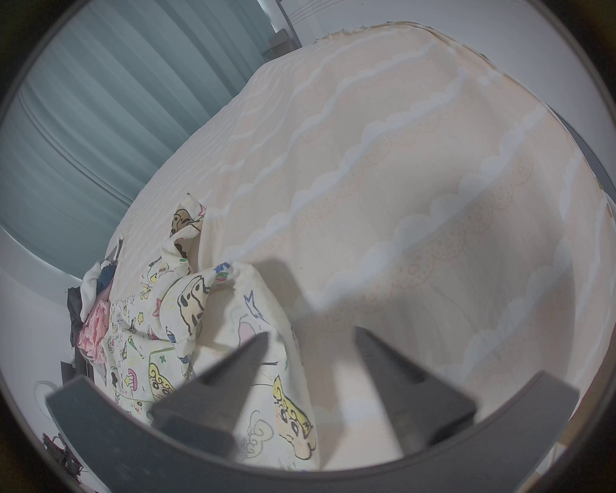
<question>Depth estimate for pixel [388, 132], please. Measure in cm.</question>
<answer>about 10.8 cm</answer>
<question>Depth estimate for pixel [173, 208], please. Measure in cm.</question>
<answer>about 30.9 cm</answer>
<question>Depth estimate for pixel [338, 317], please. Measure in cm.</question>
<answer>about 9.9 cm</answer>
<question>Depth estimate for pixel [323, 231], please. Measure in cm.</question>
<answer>about 12.2 cm</answer>
